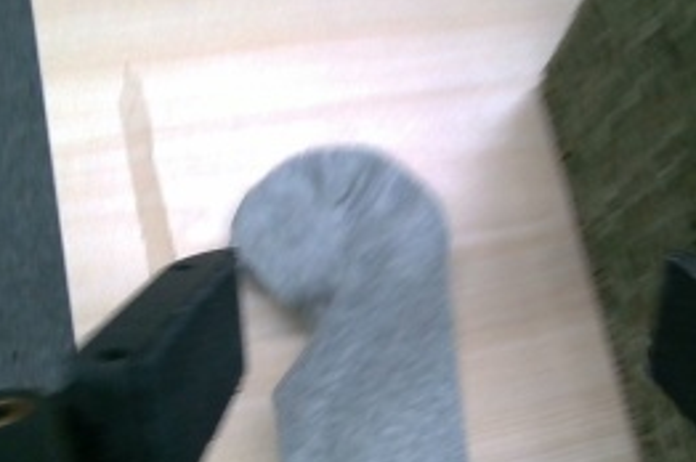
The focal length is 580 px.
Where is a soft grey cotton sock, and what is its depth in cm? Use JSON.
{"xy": [341, 232], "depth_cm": 20.6}
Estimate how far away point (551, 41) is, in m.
0.236
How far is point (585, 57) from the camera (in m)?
0.190
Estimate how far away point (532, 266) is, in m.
0.216
